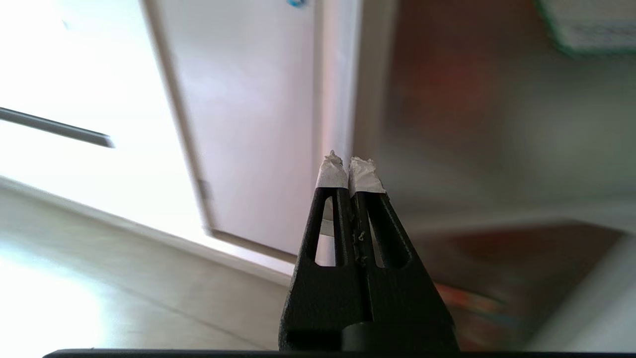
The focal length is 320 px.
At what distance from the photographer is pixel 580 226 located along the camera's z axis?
0.648 metres

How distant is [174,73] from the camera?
1.066 meters

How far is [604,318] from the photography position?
750 mm

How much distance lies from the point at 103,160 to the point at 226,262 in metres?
0.751

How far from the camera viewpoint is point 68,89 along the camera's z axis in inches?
55.07

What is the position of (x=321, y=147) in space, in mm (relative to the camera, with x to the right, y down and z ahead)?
(5, -105, 1022)

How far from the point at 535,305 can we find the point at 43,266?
82.77 inches

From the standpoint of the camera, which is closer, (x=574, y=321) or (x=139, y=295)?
(x=574, y=321)

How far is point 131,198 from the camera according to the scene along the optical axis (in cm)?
159.1

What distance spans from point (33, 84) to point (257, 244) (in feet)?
4.182

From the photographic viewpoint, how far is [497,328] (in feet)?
3.032

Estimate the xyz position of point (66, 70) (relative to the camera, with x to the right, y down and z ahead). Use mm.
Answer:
(-1062, -462, 1329)

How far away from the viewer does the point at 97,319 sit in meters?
1.395

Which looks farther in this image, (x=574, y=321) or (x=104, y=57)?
(x=104, y=57)

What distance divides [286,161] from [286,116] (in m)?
0.174

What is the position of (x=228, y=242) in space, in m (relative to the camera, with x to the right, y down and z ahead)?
(-0.427, 0.290, 1.509)

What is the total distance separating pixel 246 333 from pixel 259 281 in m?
0.252

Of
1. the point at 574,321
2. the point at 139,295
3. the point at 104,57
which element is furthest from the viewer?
the point at 139,295

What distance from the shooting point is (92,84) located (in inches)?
47.43

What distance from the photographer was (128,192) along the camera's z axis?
1567mm

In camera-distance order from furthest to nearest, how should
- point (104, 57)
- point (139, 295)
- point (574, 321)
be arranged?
point (139, 295), point (104, 57), point (574, 321)

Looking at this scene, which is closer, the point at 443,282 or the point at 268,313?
the point at 443,282

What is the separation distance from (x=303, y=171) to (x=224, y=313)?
0.781m
